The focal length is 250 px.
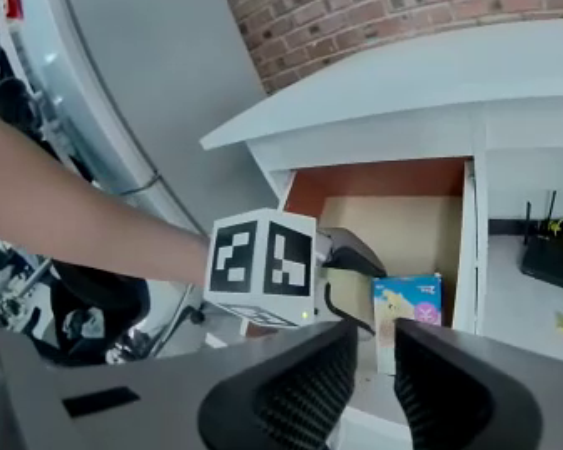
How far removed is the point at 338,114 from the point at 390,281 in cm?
22.1

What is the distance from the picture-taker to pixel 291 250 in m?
0.181

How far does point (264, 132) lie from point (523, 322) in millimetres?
832

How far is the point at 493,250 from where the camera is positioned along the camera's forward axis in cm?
68.4

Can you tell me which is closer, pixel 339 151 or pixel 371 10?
pixel 339 151

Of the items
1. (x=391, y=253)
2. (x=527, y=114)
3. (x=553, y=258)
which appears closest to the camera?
(x=527, y=114)

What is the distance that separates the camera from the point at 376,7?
1.645 feet

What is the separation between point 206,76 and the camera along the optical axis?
0.694 meters

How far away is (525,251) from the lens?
596mm

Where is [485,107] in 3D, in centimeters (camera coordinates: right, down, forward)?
(16.9, -10.1, 15.1)

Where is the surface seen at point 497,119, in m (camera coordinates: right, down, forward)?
(0.182, -0.091, 0.151)

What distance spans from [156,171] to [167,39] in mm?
347

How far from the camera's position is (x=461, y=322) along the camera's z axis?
0.689 ft

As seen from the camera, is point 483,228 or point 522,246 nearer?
point 483,228

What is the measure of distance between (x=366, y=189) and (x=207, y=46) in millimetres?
661

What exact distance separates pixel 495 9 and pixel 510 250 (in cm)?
78.9

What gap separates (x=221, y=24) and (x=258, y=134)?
0.700 meters

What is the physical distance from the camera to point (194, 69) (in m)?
0.663

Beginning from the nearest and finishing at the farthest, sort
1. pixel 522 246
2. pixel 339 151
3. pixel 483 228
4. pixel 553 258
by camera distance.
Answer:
1. pixel 483 228
2. pixel 339 151
3. pixel 553 258
4. pixel 522 246

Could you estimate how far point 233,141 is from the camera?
30.5 centimetres

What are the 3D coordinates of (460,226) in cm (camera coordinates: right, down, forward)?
(25.7, 0.9, 30.5)

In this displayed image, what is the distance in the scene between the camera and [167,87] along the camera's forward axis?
0.618m

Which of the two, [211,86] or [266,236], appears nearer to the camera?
[266,236]
